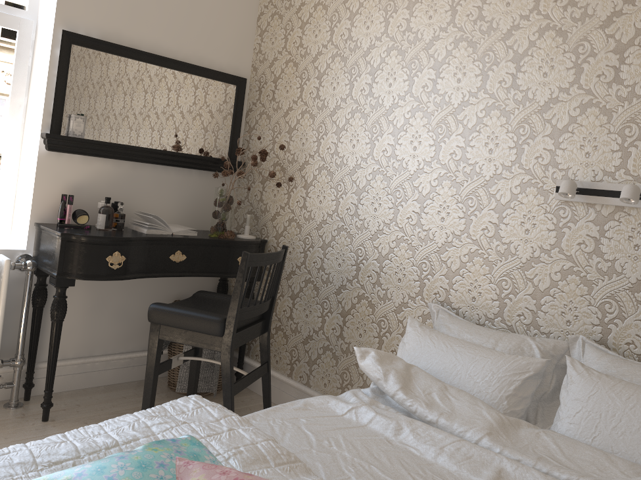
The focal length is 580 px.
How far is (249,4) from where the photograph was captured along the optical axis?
3.31 metres

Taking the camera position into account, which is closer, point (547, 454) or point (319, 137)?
point (547, 454)

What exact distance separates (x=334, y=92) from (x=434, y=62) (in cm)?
61

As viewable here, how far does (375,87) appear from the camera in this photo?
2663 mm

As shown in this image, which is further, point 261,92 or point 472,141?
point 261,92

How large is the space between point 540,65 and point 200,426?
1667 millimetres

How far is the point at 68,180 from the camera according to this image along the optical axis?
279cm

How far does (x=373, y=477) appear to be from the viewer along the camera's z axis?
141 cm

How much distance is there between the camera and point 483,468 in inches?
57.6

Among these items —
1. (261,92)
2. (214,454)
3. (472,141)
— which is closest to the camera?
(214,454)

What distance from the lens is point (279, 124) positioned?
3174mm

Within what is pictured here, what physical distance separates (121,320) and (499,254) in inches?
77.5

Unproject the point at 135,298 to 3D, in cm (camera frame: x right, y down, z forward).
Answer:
(-98, 31, 313)

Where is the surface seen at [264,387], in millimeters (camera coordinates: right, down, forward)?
(-254, 665, 2717)

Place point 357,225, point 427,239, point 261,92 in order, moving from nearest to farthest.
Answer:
point 427,239, point 357,225, point 261,92

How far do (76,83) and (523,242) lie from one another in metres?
2.14

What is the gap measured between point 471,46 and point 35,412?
2.46 metres

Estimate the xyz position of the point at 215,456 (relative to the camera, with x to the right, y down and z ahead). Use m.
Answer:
(-0.22, 0.46, 1.29)

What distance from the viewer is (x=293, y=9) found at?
3.12m

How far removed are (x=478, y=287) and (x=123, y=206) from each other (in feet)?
5.98

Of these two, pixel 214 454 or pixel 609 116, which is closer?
pixel 214 454

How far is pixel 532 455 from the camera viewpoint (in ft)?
4.96

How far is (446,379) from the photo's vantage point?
1.93 m
